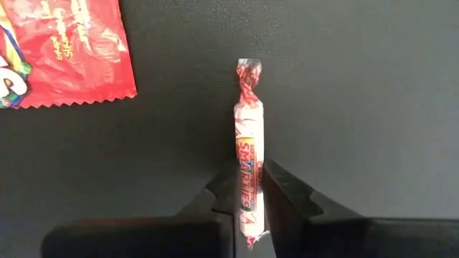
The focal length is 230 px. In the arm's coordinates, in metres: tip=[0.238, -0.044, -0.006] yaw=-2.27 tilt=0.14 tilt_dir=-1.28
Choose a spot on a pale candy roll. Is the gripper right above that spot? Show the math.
Pale candy roll: pixel (248, 168)
Spot straight below the gripper: (254, 169)
Error right in the picture ≈ -0.005 m
Error up in the picture ≈ 0.005 m
Picture right, in the arm's axes = (cos(yaw), sin(yaw)) = (cos(-2.27), sin(-2.27)) = (-0.644, -0.765)
Picture up, in the arm's axes = (-sin(yaw), cos(yaw)) = (0.765, -0.644)
Move = error right × picture right + error up × picture up = -0.005 × (-0.644, -0.765) + 0.005 × (0.765, -0.644) = (0.007, 0.001) m
New position = tip + move = (0.238, -0.044) + (0.007, 0.001) = (0.245, -0.043) m
Distance to move = √(0.007² + 0.001²) = 0.007 m
Lined up (within 0.02 m)? 0.007 < 0.02, so yes
